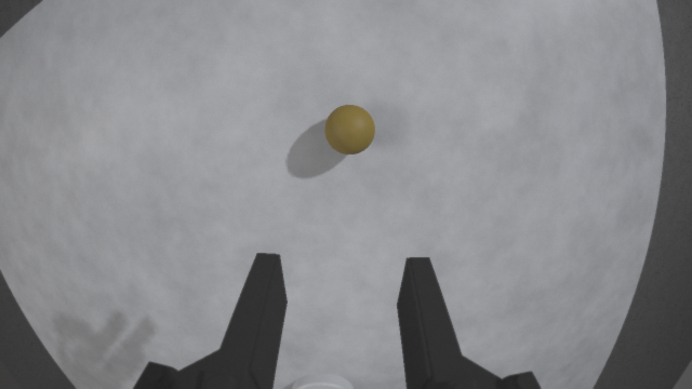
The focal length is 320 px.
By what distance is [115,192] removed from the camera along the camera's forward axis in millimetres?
299

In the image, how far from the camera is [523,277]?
1.139 ft

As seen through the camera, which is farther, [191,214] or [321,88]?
[191,214]

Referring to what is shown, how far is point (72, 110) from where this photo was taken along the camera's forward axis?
0.265m

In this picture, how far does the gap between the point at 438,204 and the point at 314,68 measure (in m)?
0.179

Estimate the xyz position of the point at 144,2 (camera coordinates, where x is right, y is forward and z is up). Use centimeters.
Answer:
(-20.4, 23.5, 19.4)

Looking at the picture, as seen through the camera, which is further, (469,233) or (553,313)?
(553,313)

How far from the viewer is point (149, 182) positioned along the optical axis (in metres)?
0.296

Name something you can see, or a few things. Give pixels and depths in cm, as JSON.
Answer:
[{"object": "ball", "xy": [349, 130], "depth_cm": 24.4}]

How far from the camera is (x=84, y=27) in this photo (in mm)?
236

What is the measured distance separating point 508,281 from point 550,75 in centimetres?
24.6

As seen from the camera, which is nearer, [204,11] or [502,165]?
[204,11]

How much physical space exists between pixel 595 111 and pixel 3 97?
0.780 m

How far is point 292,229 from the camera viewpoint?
0.317 m

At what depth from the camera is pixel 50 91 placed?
25.4 cm

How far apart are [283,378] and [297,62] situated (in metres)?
0.402

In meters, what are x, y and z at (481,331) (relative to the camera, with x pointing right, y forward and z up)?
(0.182, 0.373, -0.183)

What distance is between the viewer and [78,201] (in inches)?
11.84
